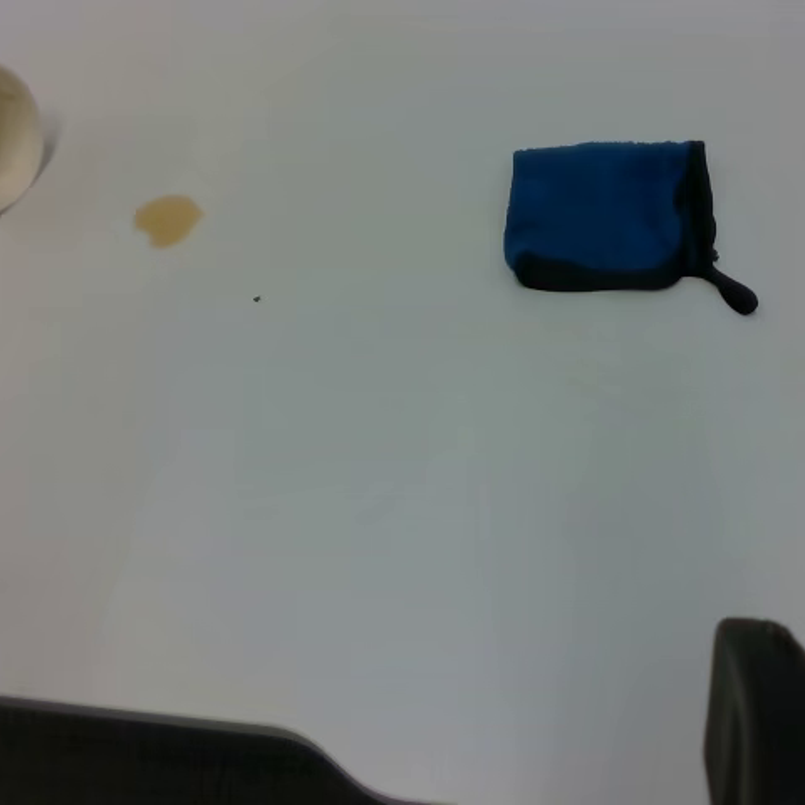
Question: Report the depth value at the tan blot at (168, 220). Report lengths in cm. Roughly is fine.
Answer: 64

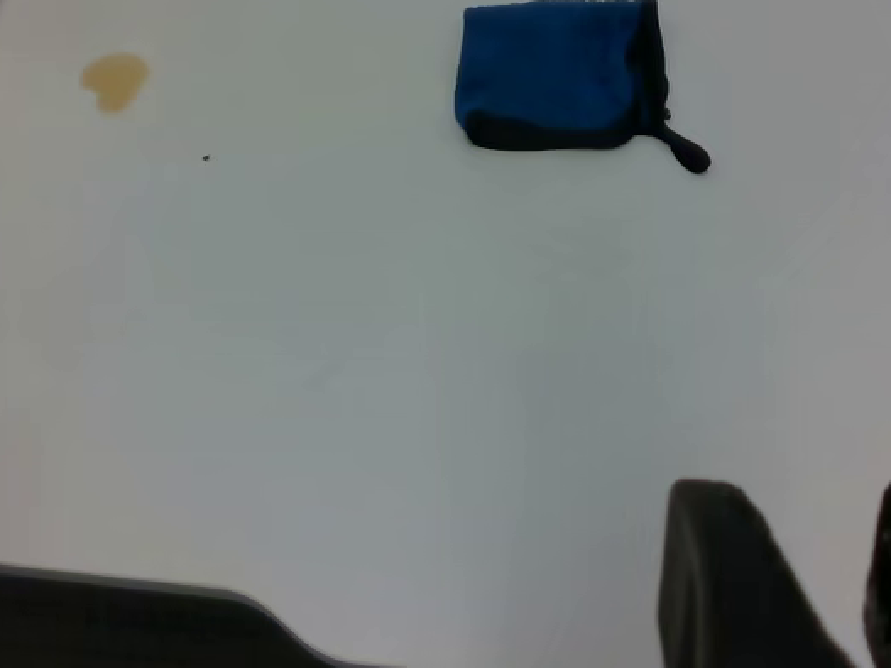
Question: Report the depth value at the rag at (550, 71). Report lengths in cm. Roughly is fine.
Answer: 62

